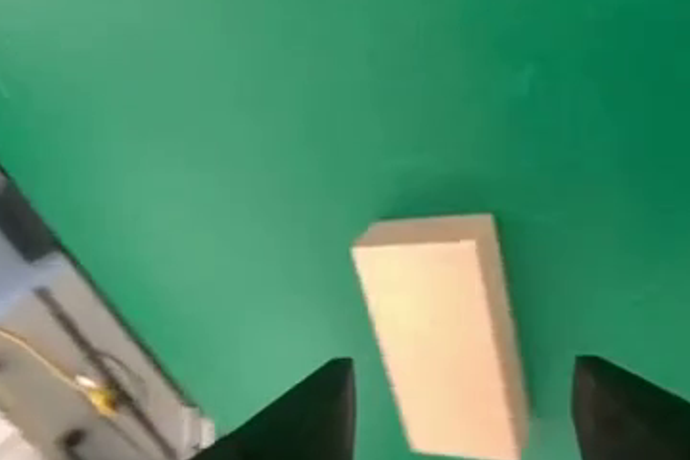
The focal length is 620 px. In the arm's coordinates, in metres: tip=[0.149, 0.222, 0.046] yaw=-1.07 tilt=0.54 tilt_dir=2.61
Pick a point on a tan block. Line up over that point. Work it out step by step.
Tan block: at (441, 334)
Where the gripper would land: (535, 254)
Offset right in the image ≈ -0.016 m
Offset up in the image ≈ -0.020 m
Image right, in the arm's axes = (cos(yaw), sin(yaw)) = (cos(-1.07), sin(-1.07)) = (0.480, -0.877)
Image up, in the arm's axes = (-sin(yaw), cos(yaw)) = (0.877, 0.480)
Move = offset right × image right + offset up × image up = -0.016 × (0.480, -0.877) + (-0.020) × (0.877, 0.480) = (-0.025, 0.004) m
Target = tip + move = (0.149, 0.222) + (-0.025, 0.004) = (0.124, 0.226) m
Distance to move = √((-0.025)² + 0.004²) = 0.025 m
Lined up already (within 0.02 m)? 0.025 ≥ 0.02, so no
